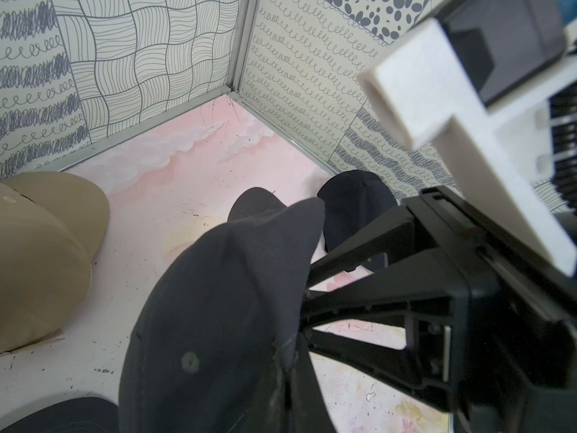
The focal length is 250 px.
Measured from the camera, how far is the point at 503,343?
0.08 metres

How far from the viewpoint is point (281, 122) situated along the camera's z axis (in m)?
0.71

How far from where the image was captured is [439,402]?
10.3 centimetres

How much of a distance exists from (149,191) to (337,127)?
460 millimetres

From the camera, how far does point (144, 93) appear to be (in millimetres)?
471

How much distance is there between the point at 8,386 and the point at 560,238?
0.43m

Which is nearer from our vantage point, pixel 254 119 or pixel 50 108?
pixel 50 108

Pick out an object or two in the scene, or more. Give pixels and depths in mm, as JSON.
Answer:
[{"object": "tan cap", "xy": [16, 262], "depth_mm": 234}]

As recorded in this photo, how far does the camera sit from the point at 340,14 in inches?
19.58

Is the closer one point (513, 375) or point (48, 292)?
point (513, 375)

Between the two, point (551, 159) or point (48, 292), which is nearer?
point (551, 159)

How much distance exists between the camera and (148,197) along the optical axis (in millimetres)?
409

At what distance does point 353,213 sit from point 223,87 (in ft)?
1.61

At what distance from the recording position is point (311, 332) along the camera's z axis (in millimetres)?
123

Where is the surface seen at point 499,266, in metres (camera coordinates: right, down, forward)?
(0.074, 0.016, 0.088)

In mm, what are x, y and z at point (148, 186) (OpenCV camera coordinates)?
(-239, -48, 419)

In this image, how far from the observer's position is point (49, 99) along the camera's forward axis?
0.34m

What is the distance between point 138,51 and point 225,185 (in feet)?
0.83
